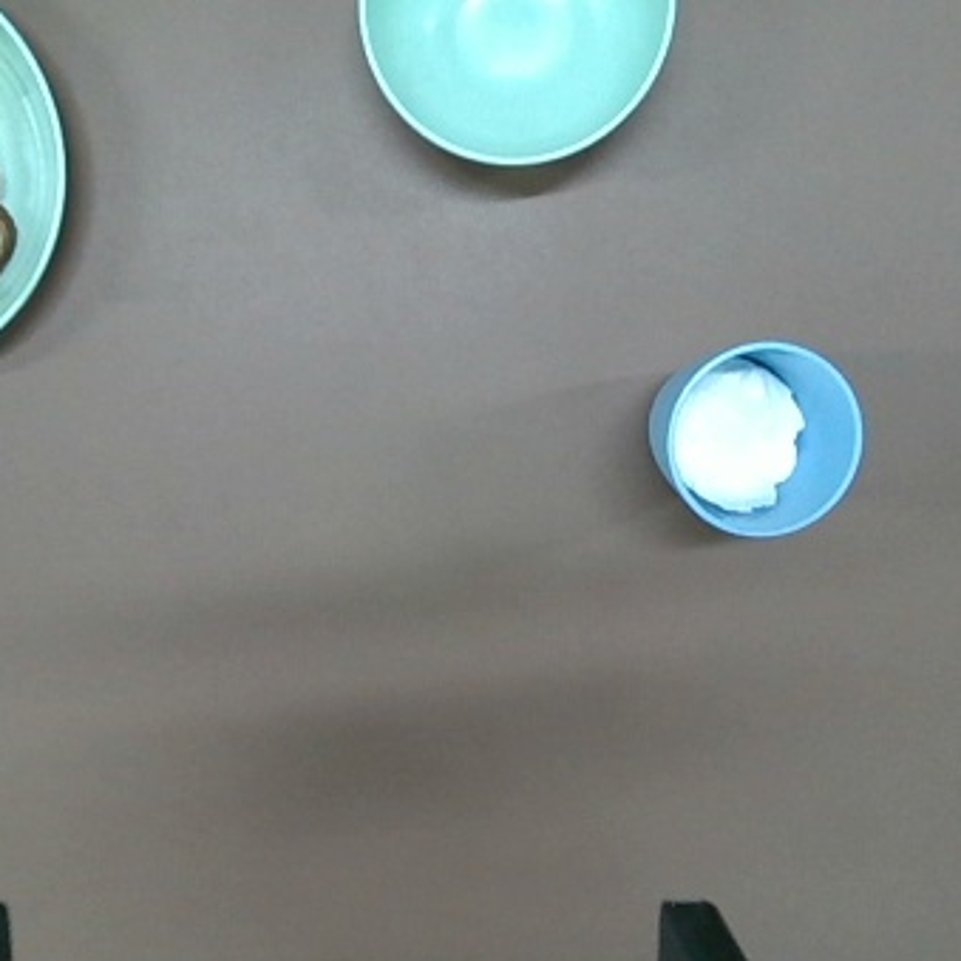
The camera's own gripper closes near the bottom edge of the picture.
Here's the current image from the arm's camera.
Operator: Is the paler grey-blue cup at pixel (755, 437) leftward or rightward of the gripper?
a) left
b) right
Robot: b
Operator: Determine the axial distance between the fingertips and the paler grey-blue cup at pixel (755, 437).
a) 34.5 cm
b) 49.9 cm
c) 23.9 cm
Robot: a
